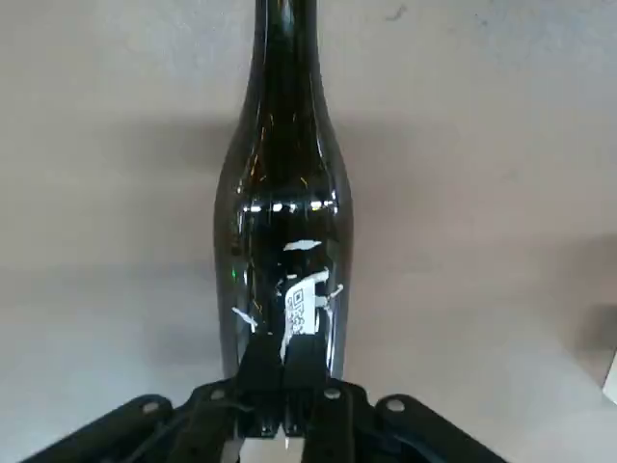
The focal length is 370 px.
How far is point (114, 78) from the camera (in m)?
0.22
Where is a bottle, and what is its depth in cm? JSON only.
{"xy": [283, 214], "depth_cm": 19.8}
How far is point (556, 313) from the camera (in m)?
0.35
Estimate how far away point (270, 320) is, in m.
0.20
